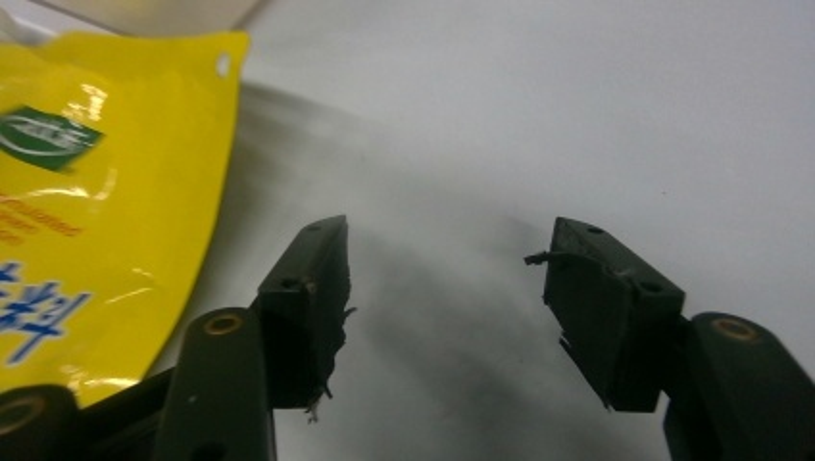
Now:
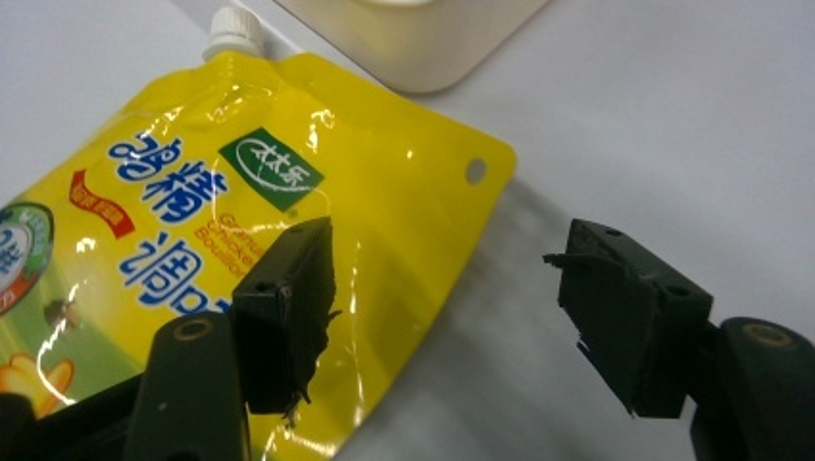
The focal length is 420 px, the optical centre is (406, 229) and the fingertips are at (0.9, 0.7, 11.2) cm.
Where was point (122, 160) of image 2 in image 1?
out of view
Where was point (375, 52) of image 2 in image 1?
[137, 16]
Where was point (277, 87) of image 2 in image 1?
[38, 67]
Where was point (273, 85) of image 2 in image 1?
[34, 66]
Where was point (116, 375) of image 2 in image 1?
out of view
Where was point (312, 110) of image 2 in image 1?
[80, 80]
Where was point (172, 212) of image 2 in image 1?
out of view
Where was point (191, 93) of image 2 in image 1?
out of view
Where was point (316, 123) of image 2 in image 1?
[86, 90]
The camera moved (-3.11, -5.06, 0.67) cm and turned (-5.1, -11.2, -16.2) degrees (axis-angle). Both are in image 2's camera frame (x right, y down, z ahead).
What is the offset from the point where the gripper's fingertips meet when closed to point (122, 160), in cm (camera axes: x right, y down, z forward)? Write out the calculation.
Match in image 1: out of view, so can't triangulate
Estimated depth ≈ 14.7 cm
Right of the camera ≈ -10.1 cm
Down from the camera ≈ -2.5 cm
From the fingertips = (right, down, depth) - fingertips = (-10.1, -2.5, 14.7) - (0.9, 0.7, 11.2) = (-11.0, -3.2, 3.5) cm
Between the fingers? no
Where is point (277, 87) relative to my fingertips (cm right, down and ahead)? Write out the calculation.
Match in image 1: (38, 67)
Lens distortion: small
With the camera's turn undone = (38, 67) rotated by (5.1, 11.2, 16.2) degrees = (206, -33)
Shift in y = -33 - 87 = -120 px
Pixels from centre = -33 - 229 = -262 px
Depth = (focal length * move down - pixels from centre * move ahead) / shift = (420 * (-5.06) - (-262) * 0.67) / (-120) = (-2125.2 - (-175.54)) / (-120) = -1949.66 / (-120) = 16.2 cm
Right of the camera = (x - centre x) * depth / focal length = (277 - 406) * 16.2 / 420 = -5.0 cm
Down from the camera = (y - centre y) * depth / focal length = (87 - 229) * 16.2 / 420 = -5.5 cm
From the fingertips = (right, down, depth) - fingertips = (-5.0, -5.5, 16.2) - (0.9, 0.7, 11.2) = (-5.9, -6.2, 5.0) cm
Between the fingers? no
